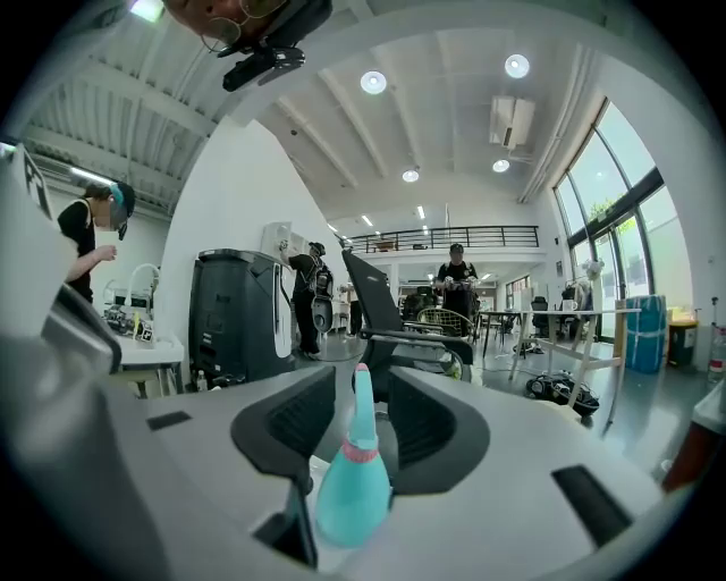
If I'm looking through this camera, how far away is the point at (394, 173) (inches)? 228.9 in
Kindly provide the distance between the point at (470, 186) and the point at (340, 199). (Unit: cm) 512.1 cm
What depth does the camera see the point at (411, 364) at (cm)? 75.7 cm
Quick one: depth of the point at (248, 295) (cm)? 99.0 cm
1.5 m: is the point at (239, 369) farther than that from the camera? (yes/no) No
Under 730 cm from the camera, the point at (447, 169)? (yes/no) Yes
